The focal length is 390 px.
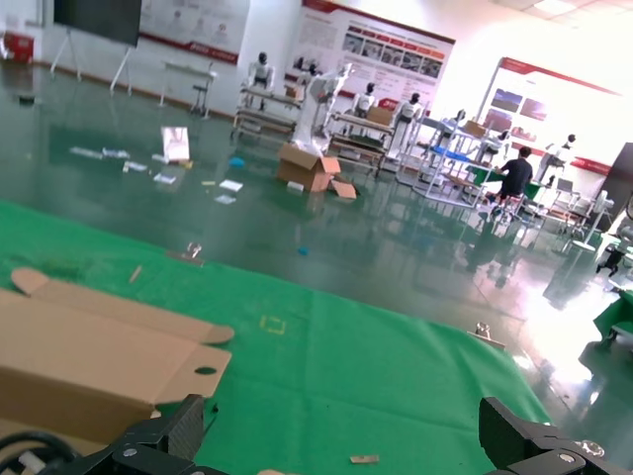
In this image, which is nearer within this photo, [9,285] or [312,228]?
[9,285]

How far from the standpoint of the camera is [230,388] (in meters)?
0.46

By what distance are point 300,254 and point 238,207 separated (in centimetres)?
95.1

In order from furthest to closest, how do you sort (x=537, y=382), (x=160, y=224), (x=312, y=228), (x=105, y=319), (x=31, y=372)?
(x=312, y=228), (x=160, y=224), (x=537, y=382), (x=105, y=319), (x=31, y=372)

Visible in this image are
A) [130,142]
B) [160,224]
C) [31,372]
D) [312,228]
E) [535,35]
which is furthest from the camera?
[535,35]

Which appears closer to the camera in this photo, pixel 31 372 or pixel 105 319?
pixel 31 372

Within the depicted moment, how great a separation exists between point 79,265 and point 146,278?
0.337 ft

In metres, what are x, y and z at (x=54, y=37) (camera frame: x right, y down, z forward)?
(-4.714, -3.626, 6.847)

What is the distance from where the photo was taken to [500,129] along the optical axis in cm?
665.5

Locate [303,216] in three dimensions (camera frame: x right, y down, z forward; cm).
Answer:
(-16.3, -25.0, 409.4)

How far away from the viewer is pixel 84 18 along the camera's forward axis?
21.967 ft

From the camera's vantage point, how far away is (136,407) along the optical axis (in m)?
0.35

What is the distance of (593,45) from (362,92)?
12.535ft

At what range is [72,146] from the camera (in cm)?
399.4

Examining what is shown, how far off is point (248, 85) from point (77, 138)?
331.0 cm

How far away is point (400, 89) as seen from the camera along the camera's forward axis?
687.5 centimetres

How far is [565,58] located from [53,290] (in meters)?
7.99

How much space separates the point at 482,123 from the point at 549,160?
133.4 cm

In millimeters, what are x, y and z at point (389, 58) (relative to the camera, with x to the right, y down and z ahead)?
(1231, -3161, 6730)

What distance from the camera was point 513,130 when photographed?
21.796ft

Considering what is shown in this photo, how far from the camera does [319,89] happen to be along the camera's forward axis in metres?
5.90

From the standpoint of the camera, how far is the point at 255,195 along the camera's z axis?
13.966 ft

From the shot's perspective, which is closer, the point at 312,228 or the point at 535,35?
the point at 312,228
